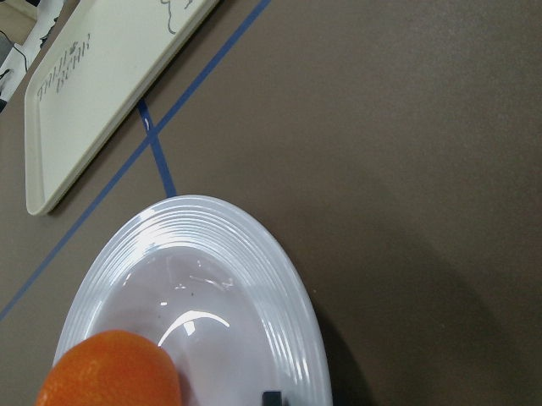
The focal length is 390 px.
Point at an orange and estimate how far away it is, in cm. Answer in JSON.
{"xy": [117, 368], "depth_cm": 17.9}
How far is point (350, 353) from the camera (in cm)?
17.9
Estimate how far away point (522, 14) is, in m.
0.172
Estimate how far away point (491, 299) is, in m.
0.151
